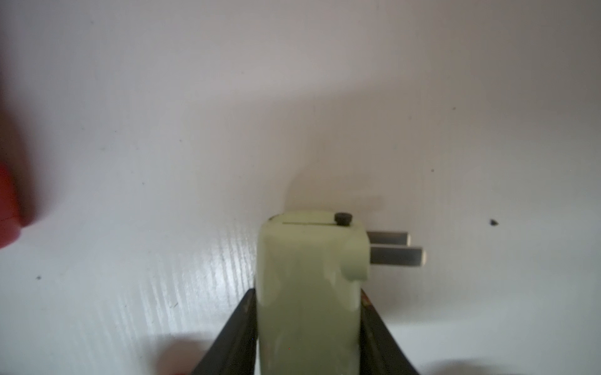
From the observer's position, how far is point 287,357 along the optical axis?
0.237ft

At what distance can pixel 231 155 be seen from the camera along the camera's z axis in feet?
0.29

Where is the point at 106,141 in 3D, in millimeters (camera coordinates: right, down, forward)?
(-81, -16, 85)

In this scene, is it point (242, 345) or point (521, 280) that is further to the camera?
point (521, 280)

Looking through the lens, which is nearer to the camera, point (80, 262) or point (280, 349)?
point (280, 349)

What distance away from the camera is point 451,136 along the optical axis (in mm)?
88

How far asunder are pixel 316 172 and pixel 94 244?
10.2 cm

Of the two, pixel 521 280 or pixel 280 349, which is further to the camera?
pixel 521 280

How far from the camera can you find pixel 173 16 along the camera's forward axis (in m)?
0.08

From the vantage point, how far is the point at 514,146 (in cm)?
8.8

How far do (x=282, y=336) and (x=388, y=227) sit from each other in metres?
0.06

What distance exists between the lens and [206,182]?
0.292ft

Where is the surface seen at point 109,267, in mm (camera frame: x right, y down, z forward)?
(-88, 35, 95)

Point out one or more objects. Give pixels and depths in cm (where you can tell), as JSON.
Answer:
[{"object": "pale green flashlight", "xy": [308, 292], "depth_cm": 7.1}, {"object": "plug", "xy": [397, 250]}]

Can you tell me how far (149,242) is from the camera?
93 mm

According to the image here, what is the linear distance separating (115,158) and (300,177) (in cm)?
7.7

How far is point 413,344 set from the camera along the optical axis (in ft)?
0.34

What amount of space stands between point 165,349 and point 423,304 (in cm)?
12.7
